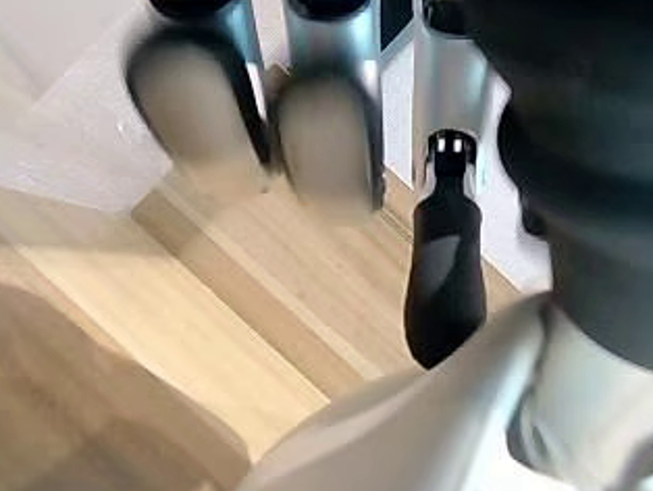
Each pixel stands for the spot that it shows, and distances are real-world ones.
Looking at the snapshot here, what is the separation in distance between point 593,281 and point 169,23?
0.06m

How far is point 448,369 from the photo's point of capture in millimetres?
87

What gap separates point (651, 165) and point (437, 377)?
44 millimetres

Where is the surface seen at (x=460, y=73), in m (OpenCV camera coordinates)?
(0.023, -0.030, 0.107)

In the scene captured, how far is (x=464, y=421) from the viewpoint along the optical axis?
7.5 centimetres

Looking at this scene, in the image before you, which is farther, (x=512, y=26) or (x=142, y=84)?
(x=142, y=84)

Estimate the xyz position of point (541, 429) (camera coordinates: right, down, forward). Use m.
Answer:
(0.030, 0.025, 0.084)

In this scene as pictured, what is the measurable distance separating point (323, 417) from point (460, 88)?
0.216 feet

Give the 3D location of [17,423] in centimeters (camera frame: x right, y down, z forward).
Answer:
(-4.3, 2.5, 9.1)

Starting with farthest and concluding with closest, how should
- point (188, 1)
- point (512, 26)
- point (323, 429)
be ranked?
point (323, 429) → point (188, 1) → point (512, 26)

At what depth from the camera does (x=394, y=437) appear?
0.277ft

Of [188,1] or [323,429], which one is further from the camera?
[323,429]

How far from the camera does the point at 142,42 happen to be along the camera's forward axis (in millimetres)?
87

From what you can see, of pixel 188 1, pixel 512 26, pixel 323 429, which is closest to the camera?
pixel 512 26

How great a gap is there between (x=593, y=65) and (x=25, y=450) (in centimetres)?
8.5

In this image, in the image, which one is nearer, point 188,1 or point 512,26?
point 512,26

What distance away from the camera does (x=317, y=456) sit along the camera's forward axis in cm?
9.8

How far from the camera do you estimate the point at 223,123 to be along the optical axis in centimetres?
9.5

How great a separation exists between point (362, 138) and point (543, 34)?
0.148ft

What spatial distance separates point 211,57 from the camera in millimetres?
87

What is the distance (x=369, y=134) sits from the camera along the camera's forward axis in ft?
0.32

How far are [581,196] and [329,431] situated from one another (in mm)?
64

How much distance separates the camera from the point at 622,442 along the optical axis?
7.6cm
